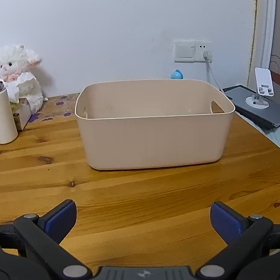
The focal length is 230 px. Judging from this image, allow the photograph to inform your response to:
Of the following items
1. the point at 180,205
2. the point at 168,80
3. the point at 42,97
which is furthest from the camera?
the point at 42,97

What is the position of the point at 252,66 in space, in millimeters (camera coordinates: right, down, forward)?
(529, -349, 974)

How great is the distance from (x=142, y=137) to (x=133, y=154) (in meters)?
0.041

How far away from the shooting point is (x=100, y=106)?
22.10 inches

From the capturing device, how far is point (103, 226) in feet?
1.093

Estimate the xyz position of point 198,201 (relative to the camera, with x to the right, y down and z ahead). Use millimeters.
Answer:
(98, 103, 375)

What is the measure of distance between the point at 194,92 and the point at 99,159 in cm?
29.8

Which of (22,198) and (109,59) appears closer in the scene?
(22,198)

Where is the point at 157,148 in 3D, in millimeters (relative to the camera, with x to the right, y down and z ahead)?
(31, 14, 412)

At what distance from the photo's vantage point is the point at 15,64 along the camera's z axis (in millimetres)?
615

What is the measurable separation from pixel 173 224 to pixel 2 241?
0.945ft

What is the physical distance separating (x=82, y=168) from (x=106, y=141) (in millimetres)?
100

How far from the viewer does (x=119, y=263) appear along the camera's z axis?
0.278 meters

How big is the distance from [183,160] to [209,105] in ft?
0.599

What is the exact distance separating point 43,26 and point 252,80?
0.933 meters

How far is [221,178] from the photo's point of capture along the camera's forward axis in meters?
0.422

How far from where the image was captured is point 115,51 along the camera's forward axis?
797mm

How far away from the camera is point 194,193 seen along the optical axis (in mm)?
393

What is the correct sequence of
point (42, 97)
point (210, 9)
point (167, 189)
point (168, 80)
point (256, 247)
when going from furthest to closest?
point (210, 9) → point (42, 97) → point (168, 80) → point (167, 189) → point (256, 247)

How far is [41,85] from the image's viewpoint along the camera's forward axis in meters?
0.777

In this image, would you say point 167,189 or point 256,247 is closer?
point 256,247

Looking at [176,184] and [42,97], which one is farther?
[42,97]

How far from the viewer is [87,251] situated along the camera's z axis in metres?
0.294
